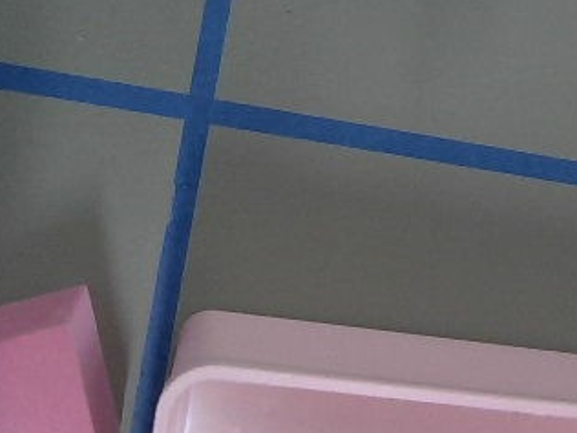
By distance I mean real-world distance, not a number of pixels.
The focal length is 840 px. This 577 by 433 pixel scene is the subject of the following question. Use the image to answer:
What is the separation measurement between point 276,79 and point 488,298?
12.7 centimetres

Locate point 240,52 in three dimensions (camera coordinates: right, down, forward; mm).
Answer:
(-19, -65, 327)

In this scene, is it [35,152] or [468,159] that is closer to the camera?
[35,152]

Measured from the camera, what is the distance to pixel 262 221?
0.34 metres

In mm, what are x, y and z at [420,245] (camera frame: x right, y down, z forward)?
(54, 12, 349)

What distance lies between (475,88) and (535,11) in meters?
0.04

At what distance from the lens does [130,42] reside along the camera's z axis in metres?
0.32

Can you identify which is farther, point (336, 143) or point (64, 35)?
point (336, 143)

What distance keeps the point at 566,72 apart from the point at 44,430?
243 millimetres

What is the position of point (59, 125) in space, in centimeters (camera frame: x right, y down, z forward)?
(-8.8, -3.5, 32.1)

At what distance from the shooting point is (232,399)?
34.4cm

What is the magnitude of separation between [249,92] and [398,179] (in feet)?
0.23

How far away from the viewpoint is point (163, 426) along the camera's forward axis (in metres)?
0.24

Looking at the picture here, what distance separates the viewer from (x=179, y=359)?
10.57 inches

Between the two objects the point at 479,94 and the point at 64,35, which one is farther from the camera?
the point at 479,94

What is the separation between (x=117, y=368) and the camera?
0.34 m

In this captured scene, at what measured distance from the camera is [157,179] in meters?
0.33

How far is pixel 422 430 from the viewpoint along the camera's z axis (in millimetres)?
358

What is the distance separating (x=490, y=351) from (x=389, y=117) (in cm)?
10.1

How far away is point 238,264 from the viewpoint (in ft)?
1.11

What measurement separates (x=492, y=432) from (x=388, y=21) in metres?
0.18
